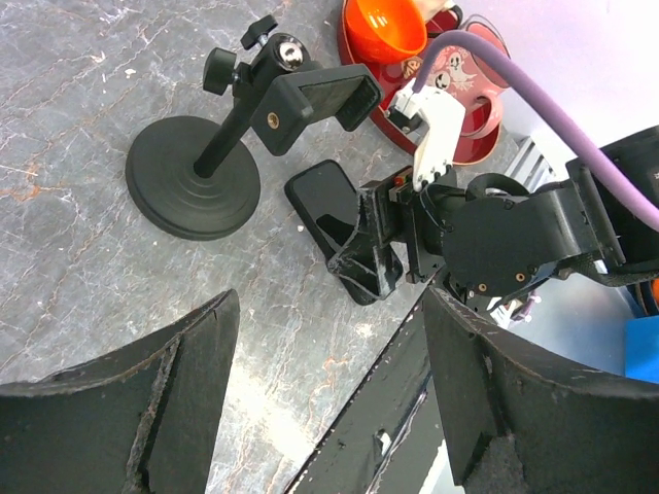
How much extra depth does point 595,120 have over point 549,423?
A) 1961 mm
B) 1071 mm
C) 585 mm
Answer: C)
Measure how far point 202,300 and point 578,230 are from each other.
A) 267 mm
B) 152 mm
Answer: A)
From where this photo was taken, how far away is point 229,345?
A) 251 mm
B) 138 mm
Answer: B)
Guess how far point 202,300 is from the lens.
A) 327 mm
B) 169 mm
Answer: A)
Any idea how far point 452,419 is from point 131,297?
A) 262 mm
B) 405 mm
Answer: A)
